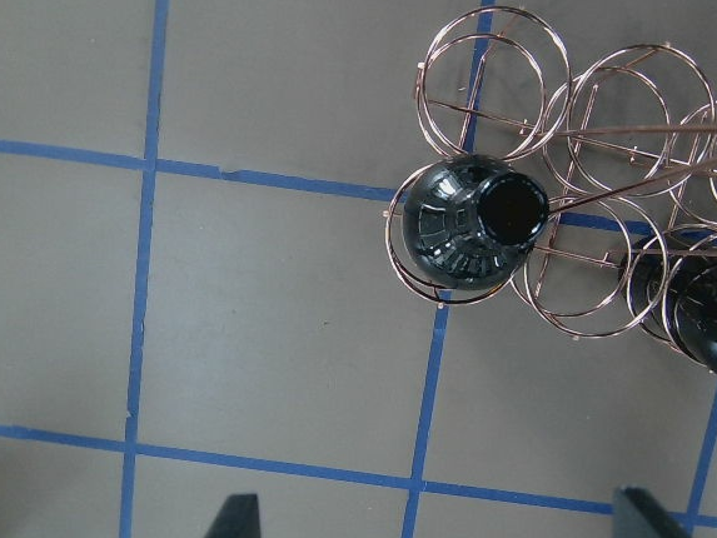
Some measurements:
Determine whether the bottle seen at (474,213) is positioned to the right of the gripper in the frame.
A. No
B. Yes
B
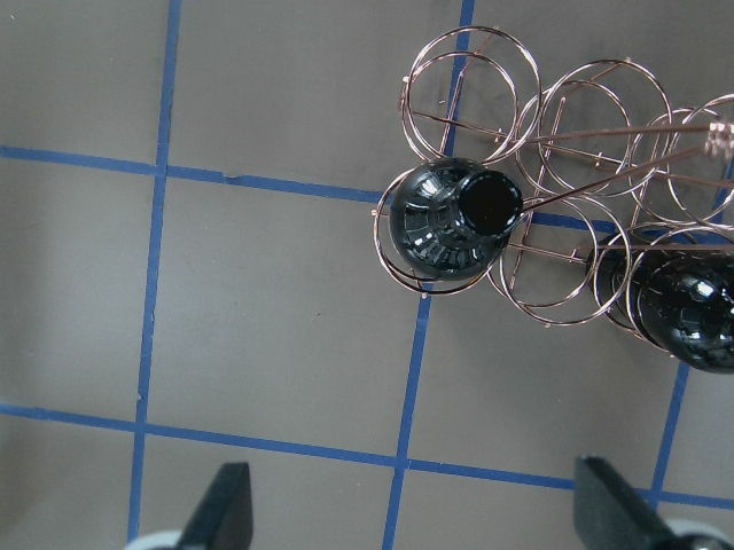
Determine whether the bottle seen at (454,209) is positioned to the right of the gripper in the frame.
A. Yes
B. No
A
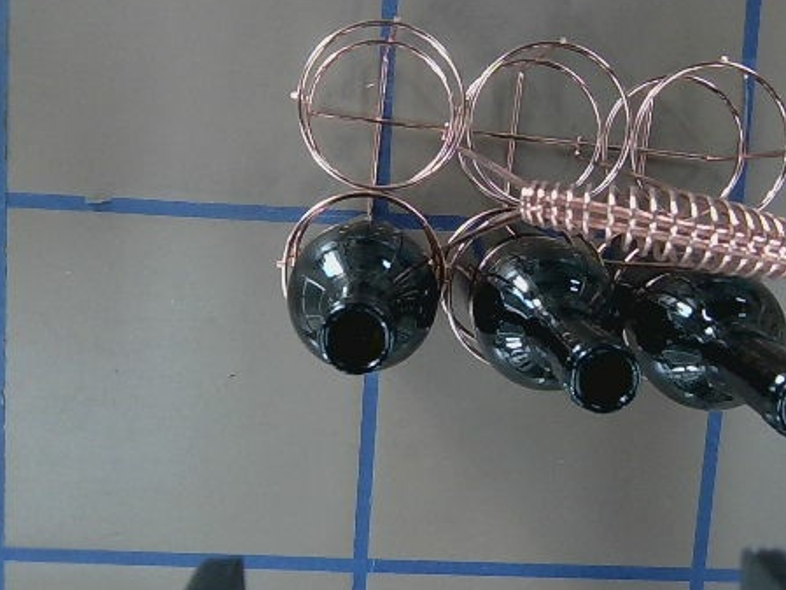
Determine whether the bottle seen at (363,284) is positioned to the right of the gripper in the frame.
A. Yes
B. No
B
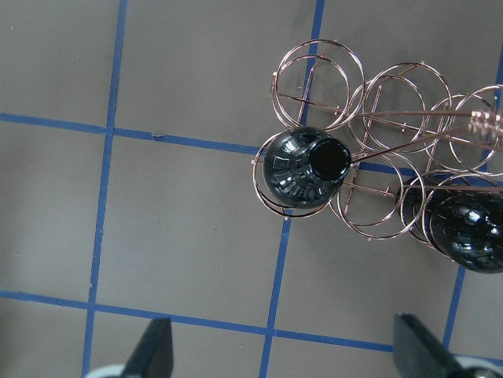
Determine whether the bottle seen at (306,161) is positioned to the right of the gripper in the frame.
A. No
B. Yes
B
